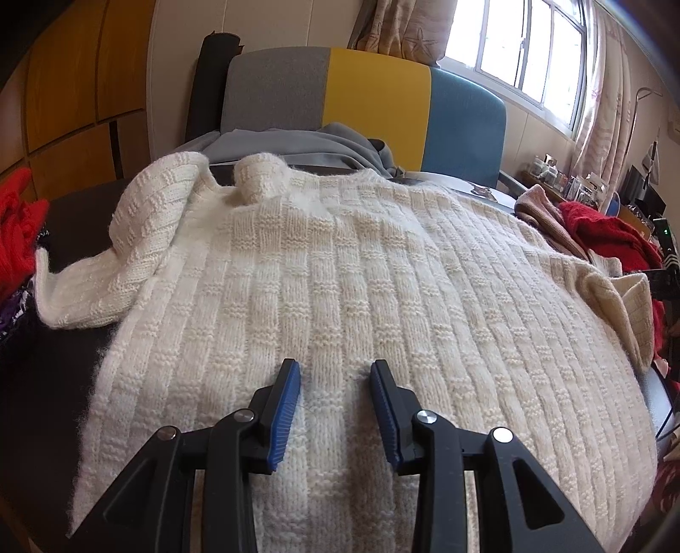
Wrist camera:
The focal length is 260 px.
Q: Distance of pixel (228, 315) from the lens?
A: Looks like 143 millimetres.
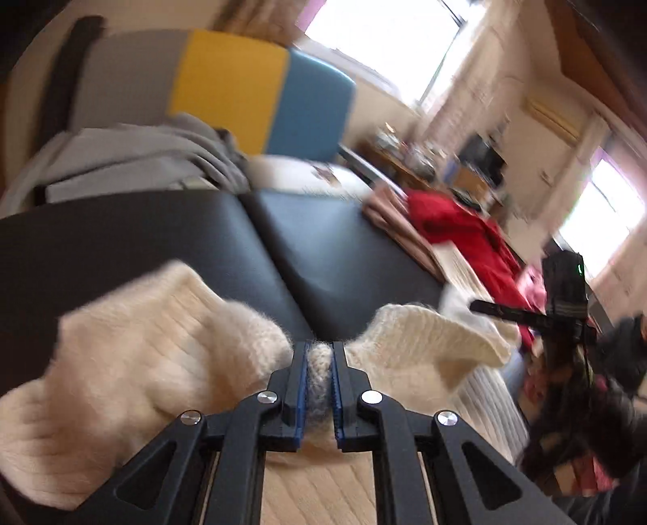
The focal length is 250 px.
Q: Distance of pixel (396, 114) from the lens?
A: Looks like 1334 millimetres.
